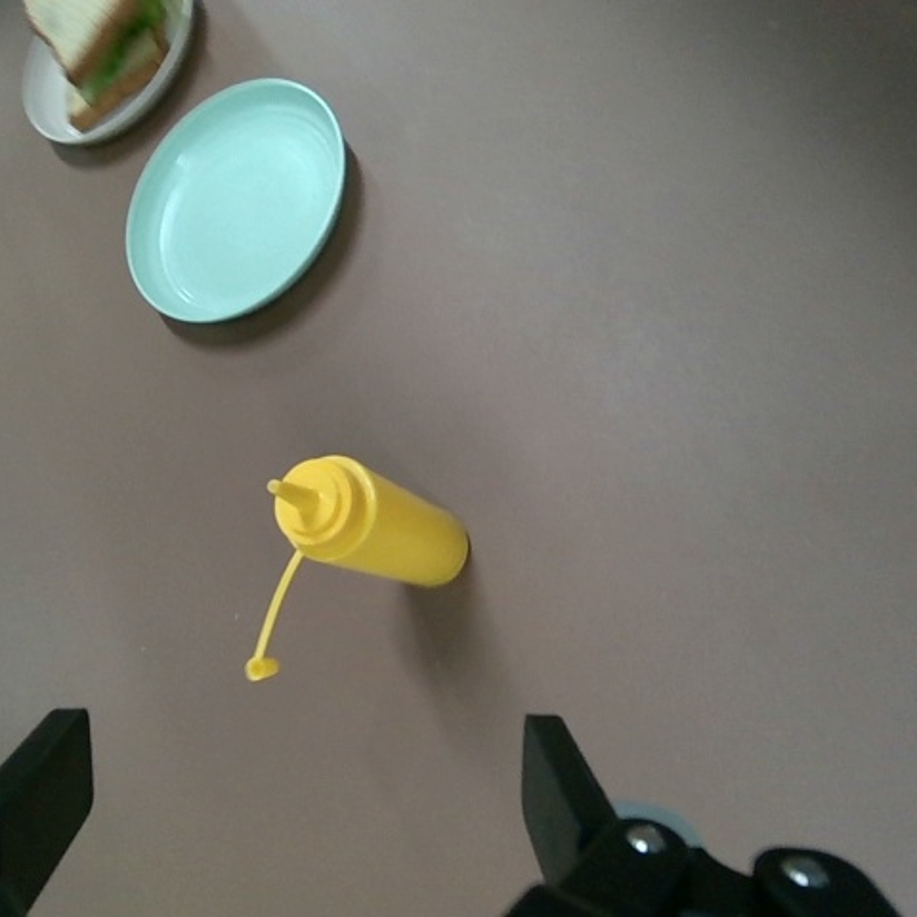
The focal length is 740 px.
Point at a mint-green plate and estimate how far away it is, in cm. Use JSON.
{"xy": [235, 199], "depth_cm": 57.6}
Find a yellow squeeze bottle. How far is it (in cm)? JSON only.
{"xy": [342, 516], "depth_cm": 31.0}
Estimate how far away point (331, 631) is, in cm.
45.9
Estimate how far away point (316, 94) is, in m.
0.57
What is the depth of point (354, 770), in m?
0.43
